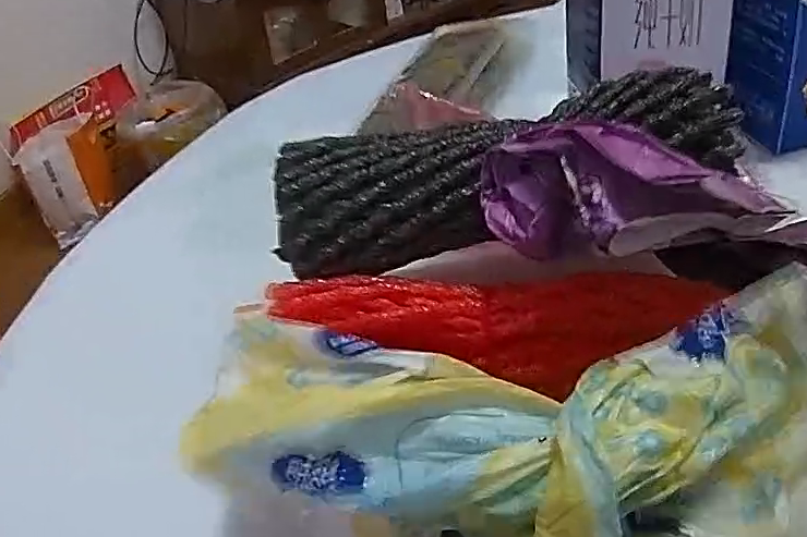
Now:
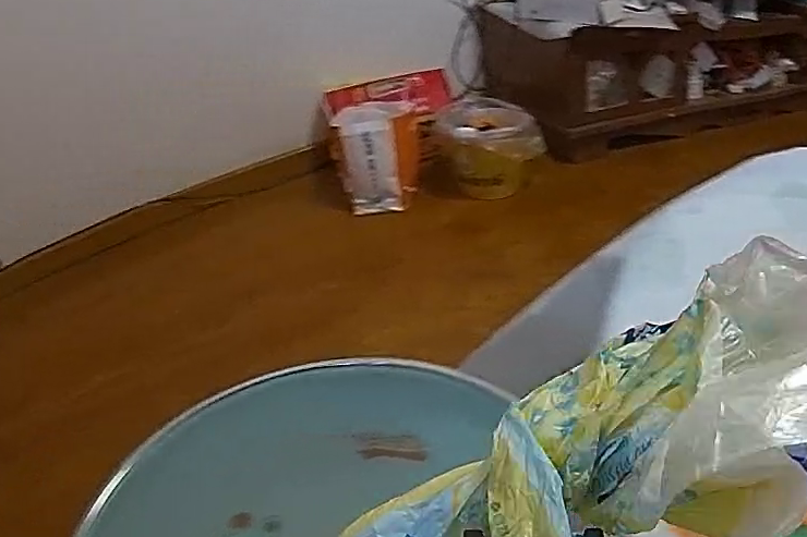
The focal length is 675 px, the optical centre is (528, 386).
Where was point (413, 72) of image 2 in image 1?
[93, 77]
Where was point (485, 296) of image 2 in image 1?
hidden
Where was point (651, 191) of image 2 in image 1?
hidden
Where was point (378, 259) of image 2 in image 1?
hidden
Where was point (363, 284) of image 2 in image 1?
hidden
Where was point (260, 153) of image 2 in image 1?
out of view
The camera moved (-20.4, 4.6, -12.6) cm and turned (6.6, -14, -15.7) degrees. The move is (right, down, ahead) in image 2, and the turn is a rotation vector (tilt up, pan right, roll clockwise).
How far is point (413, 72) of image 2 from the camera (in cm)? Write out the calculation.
Match in image 1: (93, 77)
Lens distortion: too large to triangulate
Depth ~ 182.5 cm
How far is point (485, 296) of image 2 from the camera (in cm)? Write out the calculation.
Match in image 1: hidden, so can't triangulate
Depth ~ 141.6 cm
